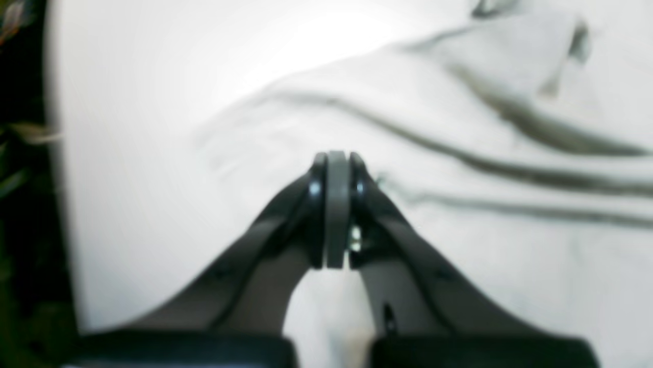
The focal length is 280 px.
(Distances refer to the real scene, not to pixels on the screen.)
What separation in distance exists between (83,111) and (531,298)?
47.4 cm

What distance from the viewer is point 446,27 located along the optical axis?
0.231 metres

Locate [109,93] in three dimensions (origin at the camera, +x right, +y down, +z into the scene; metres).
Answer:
(-0.242, -0.102, 0.300)

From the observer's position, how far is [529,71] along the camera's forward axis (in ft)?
0.717

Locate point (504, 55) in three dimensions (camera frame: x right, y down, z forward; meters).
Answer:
(0.140, -0.106, 0.223)

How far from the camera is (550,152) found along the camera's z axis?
213 millimetres

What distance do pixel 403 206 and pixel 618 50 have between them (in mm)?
201

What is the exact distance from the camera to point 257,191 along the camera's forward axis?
25.9 cm

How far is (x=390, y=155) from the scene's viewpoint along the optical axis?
0.236 meters

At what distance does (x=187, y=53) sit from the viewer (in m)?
0.281

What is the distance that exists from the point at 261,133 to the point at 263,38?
0.093m

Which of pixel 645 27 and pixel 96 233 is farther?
pixel 96 233

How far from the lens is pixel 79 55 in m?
0.311

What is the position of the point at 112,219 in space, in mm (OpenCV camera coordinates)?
(-232, 34, 291)

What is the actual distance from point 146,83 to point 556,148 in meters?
0.386

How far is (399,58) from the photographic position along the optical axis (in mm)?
238

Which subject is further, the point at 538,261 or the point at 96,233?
the point at 96,233

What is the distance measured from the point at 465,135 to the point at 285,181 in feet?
0.518

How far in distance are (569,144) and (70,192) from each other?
0.486 m

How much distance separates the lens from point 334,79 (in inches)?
9.77
